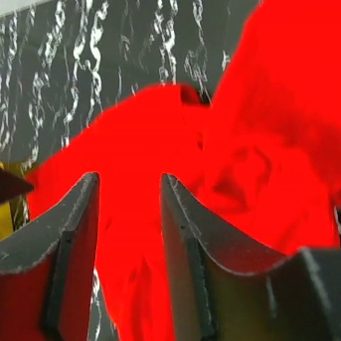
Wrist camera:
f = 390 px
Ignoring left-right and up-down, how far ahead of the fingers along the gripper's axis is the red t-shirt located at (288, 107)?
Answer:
approximately 146 millimetres
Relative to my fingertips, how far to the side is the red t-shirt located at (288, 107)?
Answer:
135 millimetres to the right
